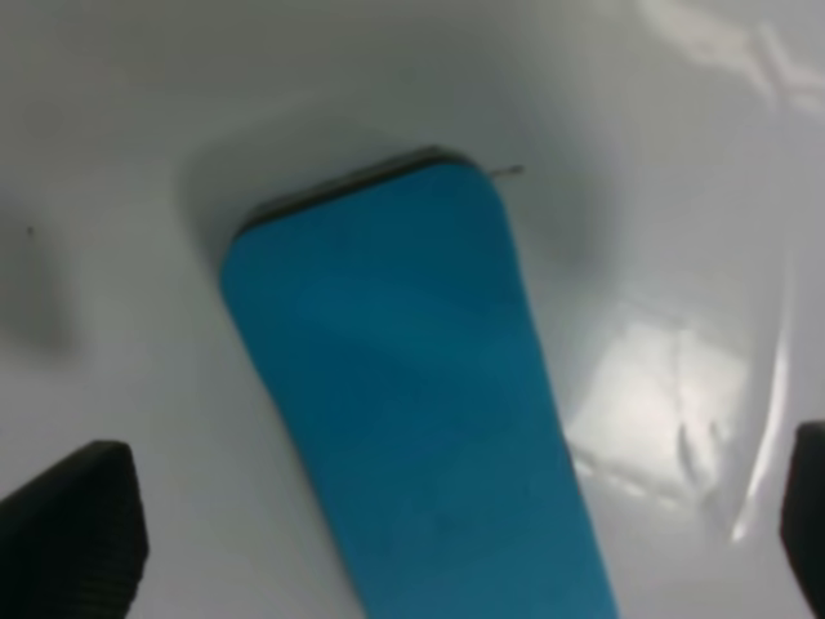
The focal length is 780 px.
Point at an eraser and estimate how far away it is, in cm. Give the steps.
Location: (413, 388)
Edges: (297, 448), (546, 378)
Apparent size = √((546 - 297)² + (448 - 378)²) = 259 px
Physical size ≈ 4.8 cm
Depth = focal length × physical size / apparent size = 780 × 4.8 / 259 = 14.5 cm
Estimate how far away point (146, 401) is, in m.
0.149
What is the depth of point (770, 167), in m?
0.149
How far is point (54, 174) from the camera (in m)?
0.134
